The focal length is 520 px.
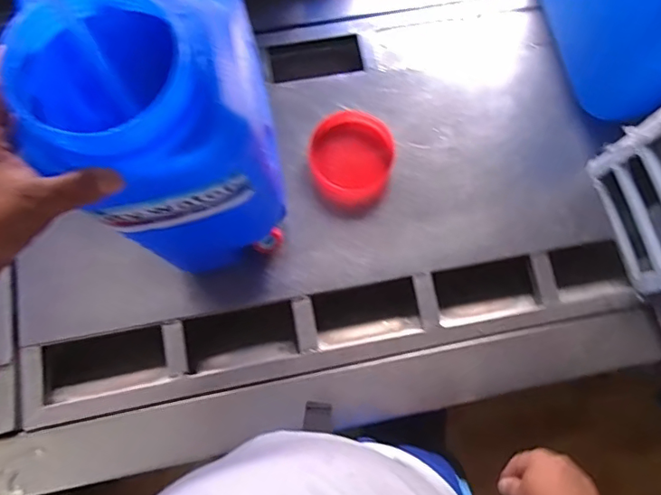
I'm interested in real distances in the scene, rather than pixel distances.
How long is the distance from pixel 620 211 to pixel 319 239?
440 mm

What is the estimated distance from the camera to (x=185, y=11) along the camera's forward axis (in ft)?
1.281

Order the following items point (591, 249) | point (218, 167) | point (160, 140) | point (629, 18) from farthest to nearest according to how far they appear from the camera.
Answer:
point (591, 249) > point (629, 18) > point (218, 167) > point (160, 140)

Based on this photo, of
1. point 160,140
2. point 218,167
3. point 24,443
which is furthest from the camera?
point 24,443

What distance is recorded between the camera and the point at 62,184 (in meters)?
0.362

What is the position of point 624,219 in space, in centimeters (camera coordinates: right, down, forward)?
(42.4, -4.1, 72.2)

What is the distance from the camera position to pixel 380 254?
751mm

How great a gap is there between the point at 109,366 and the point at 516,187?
2.087 feet

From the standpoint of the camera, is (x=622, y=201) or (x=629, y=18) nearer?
(x=629, y=18)

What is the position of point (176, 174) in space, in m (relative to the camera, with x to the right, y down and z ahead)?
(-0.113, -0.055, 0.400)

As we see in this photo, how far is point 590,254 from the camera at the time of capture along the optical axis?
2.636 ft

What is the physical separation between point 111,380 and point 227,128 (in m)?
0.503

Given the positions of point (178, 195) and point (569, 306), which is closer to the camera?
point (178, 195)

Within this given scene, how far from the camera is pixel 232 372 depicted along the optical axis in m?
0.723

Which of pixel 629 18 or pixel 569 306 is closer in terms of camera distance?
pixel 629 18

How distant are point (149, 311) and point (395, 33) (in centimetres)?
57.3

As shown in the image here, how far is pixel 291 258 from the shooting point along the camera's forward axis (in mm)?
751

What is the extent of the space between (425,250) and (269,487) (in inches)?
17.95

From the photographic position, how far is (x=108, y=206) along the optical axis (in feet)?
1.405

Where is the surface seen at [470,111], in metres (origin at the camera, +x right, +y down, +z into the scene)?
(0.219, -0.212, 0.793)

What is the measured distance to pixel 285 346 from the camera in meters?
0.748

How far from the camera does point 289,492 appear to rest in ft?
1.143

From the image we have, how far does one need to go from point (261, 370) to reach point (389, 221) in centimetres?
27.3
